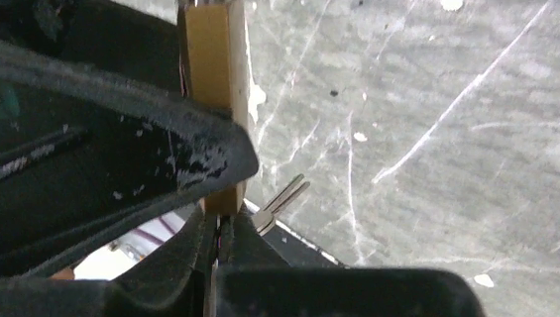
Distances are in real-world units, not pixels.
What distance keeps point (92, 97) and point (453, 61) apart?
0.157 meters

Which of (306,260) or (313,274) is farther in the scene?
(306,260)

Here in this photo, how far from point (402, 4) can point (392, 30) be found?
0.013 m

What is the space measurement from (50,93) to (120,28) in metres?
0.071

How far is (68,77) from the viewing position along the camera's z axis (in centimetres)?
7.7

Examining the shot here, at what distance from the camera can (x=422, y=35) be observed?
7.48 inches

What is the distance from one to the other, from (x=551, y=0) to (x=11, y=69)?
0.166 meters

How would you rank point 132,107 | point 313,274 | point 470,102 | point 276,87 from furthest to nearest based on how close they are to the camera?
point 276,87
point 470,102
point 132,107
point 313,274

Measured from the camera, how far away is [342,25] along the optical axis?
0.703 ft

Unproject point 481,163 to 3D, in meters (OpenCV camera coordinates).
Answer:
(0.094, 0.002, 0.210)

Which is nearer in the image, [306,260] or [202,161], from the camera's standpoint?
[202,161]

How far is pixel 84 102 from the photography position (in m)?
0.080

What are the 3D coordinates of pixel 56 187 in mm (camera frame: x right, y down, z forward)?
(-47, 6, 87)

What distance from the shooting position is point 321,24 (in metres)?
0.222

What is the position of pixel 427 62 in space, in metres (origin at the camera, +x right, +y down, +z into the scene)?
(0.065, -0.043, 0.196)

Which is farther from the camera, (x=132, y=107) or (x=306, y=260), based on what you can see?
(x=306, y=260)

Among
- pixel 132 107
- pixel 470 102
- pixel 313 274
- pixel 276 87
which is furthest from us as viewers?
pixel 276 87

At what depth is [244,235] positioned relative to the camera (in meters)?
0.102

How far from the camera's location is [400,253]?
0.954 ft

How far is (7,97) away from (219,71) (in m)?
0.041

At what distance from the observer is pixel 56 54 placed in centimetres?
14.0

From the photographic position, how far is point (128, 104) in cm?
8.2
